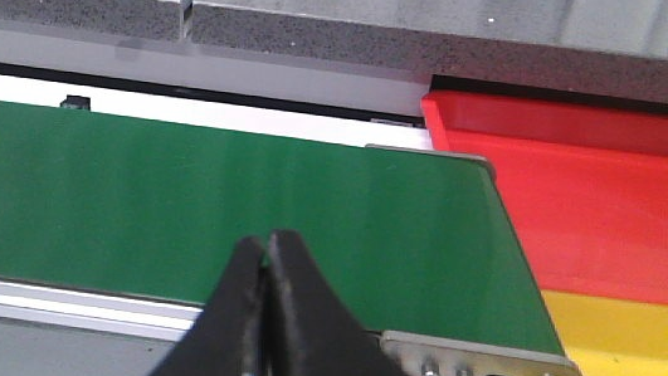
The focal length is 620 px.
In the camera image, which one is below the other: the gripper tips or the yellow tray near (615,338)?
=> the yellow tray near (615,338)
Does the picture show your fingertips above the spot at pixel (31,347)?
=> yes
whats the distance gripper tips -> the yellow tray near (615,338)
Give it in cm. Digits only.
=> 30.5
